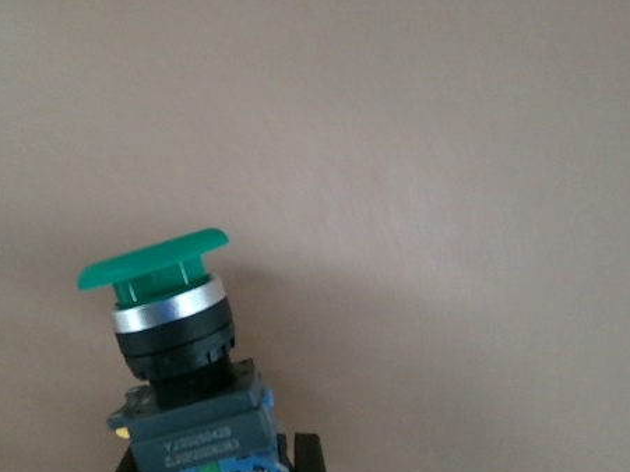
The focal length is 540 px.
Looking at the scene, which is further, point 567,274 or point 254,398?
point 567,274

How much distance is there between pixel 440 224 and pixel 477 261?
0.024 metres

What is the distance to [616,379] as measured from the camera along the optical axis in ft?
0.839

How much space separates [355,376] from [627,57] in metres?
0.189

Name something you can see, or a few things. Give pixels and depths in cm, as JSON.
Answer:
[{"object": "button", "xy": [182, 401], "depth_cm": 13.2}]

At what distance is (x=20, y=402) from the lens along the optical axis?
9.81 inches

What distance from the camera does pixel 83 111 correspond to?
9.99 inches

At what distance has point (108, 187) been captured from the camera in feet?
0.830

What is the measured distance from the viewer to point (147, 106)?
254mm

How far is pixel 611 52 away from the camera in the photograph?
259mm

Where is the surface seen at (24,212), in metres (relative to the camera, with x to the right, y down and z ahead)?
(-0.141, -0.011, 0.252)

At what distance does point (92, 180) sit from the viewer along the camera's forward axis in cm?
25.3

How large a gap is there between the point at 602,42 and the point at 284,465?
0.772 ft

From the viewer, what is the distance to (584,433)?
0.255 m

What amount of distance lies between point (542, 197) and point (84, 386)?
0.233m

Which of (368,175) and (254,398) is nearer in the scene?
(254,398)

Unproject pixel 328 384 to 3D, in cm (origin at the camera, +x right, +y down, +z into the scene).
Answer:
(0.6, 7.0, 25.3)
